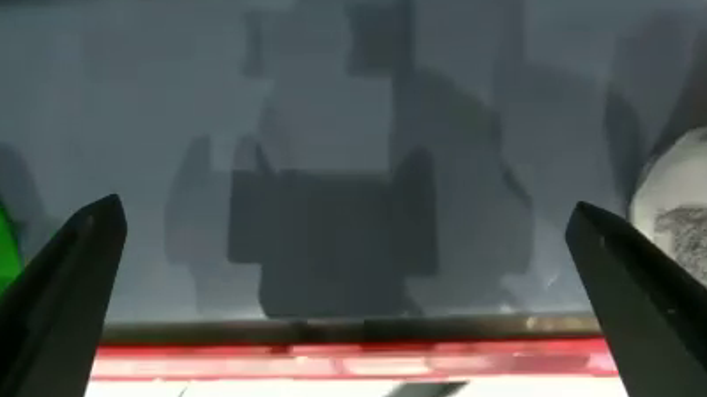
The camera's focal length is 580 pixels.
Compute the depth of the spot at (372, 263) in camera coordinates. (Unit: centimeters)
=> 21.8 centimeters
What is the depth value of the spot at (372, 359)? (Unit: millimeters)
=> 214 millimeters
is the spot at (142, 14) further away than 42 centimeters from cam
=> Nope
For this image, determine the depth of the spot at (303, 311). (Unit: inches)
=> 8.6 inches
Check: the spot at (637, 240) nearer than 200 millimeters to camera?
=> Yep
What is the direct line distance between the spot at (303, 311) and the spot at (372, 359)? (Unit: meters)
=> 0.031 meters
